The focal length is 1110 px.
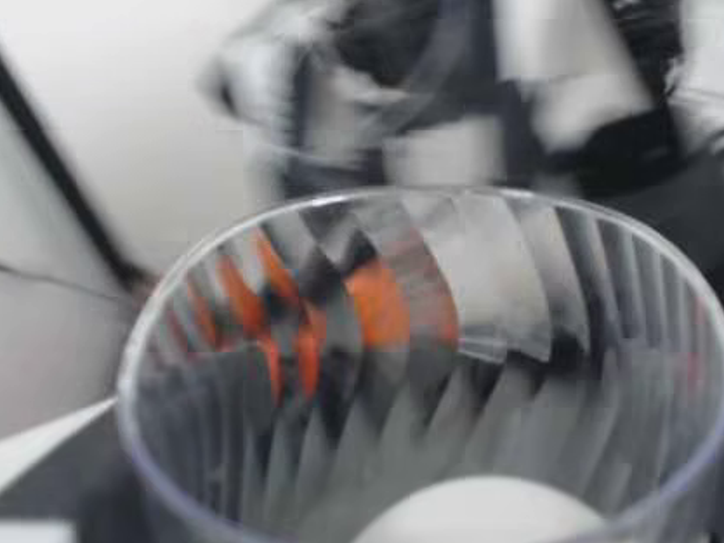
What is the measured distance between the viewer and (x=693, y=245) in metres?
0.641

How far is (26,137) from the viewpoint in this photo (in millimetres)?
867

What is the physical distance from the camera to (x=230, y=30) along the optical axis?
0.894 meters

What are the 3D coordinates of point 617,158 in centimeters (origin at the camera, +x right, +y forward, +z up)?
(14.5, 62.8, 6.5)

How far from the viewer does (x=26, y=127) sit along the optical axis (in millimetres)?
864

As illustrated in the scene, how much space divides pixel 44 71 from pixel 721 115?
20.35 inches

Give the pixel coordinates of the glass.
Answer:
(427, 412)

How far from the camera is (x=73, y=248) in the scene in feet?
2.934

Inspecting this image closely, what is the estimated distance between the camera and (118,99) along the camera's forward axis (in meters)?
0.895

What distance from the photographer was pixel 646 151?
621 millimetres

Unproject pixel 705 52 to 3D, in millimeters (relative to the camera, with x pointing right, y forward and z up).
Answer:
(289, 922, 185)

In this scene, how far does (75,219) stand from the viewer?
901 mm
